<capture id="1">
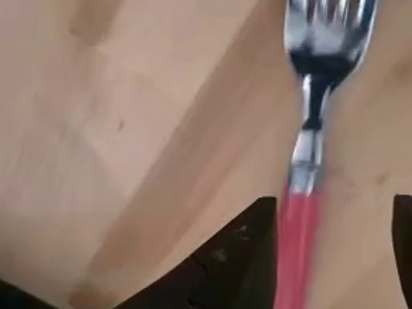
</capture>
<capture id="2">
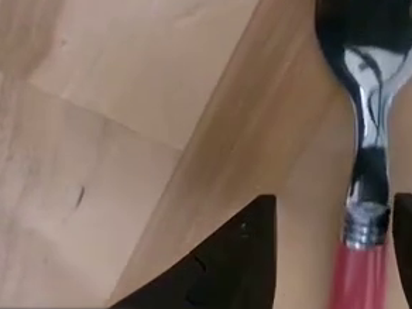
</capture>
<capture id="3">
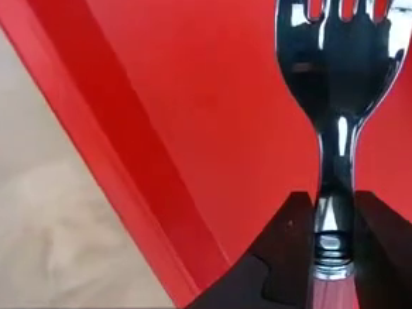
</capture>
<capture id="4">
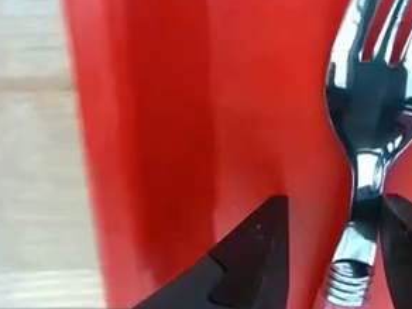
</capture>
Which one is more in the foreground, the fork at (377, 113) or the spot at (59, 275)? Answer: the fork at (377, 113)
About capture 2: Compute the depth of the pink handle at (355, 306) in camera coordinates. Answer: 11.6 cm
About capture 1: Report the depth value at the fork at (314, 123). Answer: 15.4 cm
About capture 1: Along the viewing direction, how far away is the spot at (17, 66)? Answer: 17.2 cm
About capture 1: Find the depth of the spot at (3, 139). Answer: 18.8 cm
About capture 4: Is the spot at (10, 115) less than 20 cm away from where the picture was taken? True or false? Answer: true
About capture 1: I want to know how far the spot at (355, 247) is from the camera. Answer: 17.7 cm
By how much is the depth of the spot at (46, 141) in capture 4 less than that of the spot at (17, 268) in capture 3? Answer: 6.5 cm
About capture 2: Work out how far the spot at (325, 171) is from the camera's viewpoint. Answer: 11.1 cm
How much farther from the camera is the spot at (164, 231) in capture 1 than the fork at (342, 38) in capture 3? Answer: 10.7 cm
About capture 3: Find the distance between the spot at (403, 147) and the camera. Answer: 18.1 cm
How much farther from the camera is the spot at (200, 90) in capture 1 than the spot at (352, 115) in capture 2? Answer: 5.5 cm
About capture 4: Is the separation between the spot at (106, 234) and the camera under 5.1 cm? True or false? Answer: false
